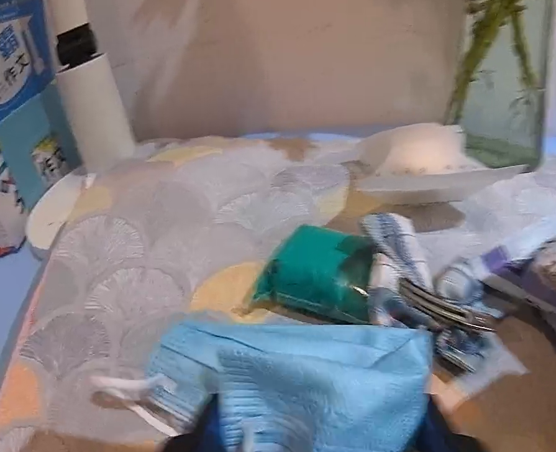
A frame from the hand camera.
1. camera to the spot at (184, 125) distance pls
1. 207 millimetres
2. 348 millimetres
2. 348 millimetres
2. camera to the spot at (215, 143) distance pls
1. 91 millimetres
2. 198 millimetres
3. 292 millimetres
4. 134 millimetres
3. 292 millimetres
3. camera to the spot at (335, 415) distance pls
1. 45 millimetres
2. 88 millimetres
2. 88 millimetres
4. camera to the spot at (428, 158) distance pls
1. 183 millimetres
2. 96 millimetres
1. 183 millimetres
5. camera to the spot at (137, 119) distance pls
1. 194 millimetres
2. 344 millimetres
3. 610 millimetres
2. 344 millimetres
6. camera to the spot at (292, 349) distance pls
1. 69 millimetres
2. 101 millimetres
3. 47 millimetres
2. 101 millimetres
